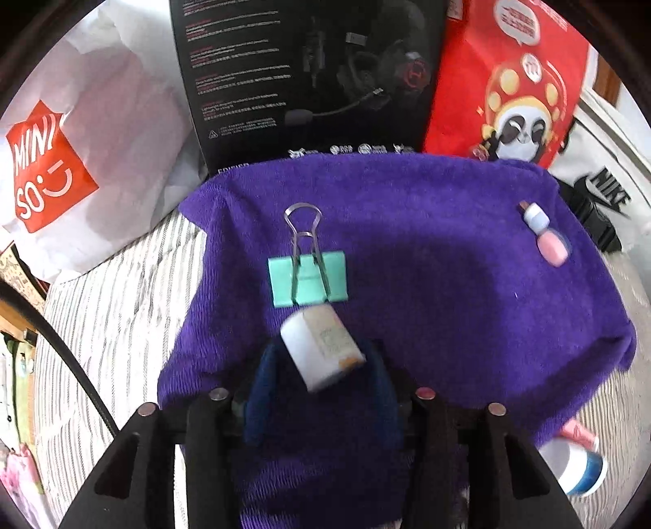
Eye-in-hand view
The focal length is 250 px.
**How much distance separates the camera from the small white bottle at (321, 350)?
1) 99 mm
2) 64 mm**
1)

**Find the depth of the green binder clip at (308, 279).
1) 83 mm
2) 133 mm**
2)

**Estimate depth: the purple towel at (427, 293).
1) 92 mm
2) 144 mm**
2)

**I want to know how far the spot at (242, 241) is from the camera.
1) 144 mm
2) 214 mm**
1)

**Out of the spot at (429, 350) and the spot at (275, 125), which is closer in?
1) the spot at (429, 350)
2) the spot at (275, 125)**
1)

